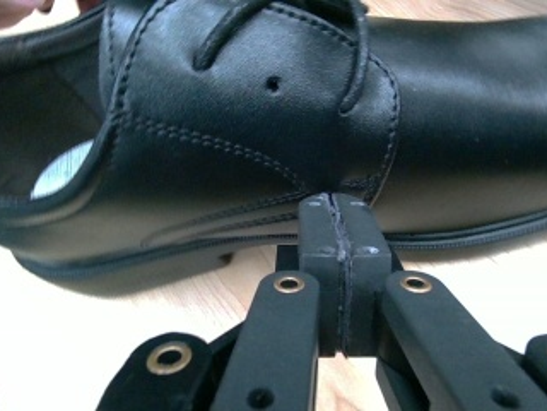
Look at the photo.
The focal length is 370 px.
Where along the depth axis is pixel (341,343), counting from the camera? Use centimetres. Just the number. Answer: 8.5
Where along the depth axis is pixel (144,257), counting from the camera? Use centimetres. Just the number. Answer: 14.8
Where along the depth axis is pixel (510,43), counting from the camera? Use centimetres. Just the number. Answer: 10.8
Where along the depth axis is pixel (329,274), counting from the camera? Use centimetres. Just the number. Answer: 8.0
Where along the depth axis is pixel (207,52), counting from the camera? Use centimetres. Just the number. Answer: 8.7
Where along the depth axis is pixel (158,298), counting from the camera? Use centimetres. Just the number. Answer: 17.5
